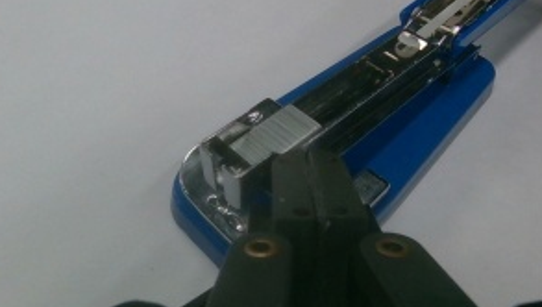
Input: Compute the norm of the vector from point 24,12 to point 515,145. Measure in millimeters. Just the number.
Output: 236
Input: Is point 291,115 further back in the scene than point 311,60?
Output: No.
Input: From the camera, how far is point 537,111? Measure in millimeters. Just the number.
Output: 164
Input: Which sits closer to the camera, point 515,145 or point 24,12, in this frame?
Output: point 515,145
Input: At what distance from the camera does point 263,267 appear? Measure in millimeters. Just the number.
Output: 65
